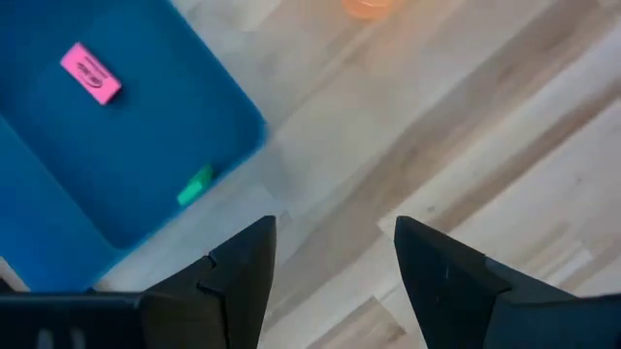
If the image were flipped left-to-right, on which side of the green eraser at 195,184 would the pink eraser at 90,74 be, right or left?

right

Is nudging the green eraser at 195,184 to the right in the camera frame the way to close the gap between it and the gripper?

yes

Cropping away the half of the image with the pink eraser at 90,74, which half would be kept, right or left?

right

